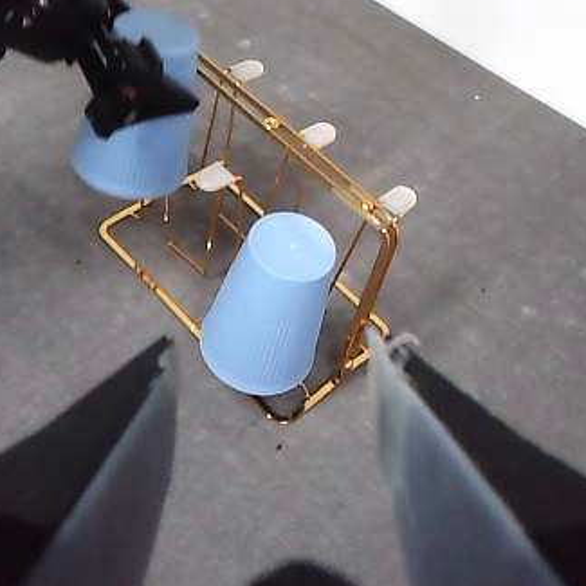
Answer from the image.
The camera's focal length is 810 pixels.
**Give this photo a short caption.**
Robot grippers at a gold cup rack

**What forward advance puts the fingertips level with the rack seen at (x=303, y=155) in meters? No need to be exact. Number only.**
0.40

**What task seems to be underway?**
Robot grippers seem to be hanging cups on a rack or taking them off it.

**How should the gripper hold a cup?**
Gently by its sides, without squeezing hard

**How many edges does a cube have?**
A cube has 12 edges.

